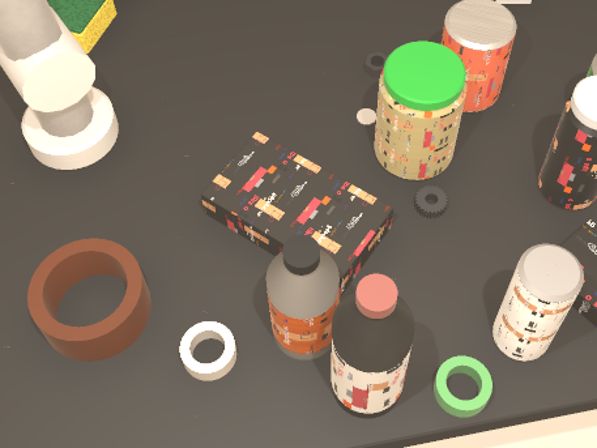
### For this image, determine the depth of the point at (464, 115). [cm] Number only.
92.2

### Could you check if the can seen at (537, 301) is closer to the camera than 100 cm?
Yes.

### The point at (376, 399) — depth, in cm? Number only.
71.1

